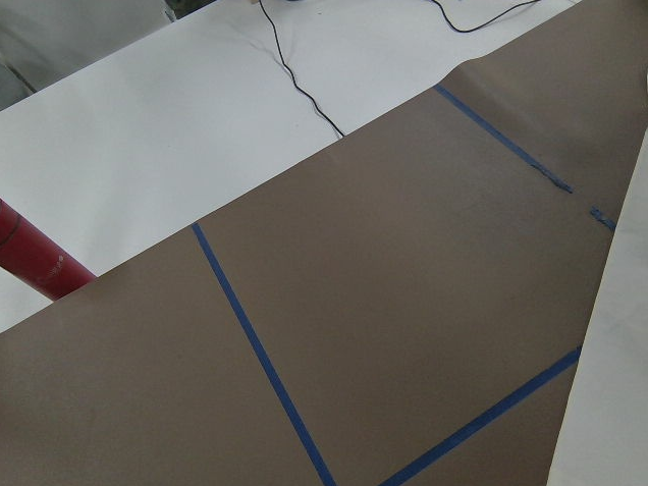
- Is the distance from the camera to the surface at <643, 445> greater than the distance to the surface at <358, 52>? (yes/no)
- no
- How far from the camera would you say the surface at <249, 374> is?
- approximately 51.3 centimeters
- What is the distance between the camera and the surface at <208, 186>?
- approximately 82.7 centimeters
